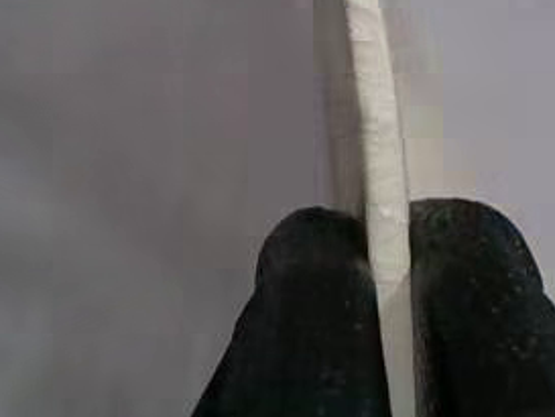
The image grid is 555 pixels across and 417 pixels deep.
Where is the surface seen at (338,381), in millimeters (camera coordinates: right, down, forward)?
(5, 13, 63)

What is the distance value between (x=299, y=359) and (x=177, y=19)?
0.22 metres

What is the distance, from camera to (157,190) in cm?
23.6

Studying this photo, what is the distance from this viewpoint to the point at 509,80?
0.990ft

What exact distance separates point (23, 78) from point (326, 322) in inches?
7.69

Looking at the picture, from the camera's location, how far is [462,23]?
31.0cm

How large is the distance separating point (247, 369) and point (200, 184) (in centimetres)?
17.7

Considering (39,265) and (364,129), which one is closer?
(364,129)

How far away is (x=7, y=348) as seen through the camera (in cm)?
20.3

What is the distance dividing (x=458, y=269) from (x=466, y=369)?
0.01 meters

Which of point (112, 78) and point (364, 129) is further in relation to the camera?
point (112, 78)

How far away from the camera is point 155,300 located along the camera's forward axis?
0.22 metres

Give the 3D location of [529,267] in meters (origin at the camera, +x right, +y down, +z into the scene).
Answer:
(0.024, 0.006, 0.077)

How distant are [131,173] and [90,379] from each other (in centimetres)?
6.0

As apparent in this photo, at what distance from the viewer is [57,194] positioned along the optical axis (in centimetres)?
22.7

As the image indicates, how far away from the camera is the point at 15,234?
0.22m

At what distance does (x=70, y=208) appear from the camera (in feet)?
0.74

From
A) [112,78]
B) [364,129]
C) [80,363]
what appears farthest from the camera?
[112,78]

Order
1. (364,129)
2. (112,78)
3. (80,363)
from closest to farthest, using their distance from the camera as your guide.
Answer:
(364,129), (80,363), (112,78)

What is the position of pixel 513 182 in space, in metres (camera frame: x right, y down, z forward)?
(0.080, -0.009, 0.278)

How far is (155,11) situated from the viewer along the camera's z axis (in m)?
0.27

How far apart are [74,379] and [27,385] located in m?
0.01
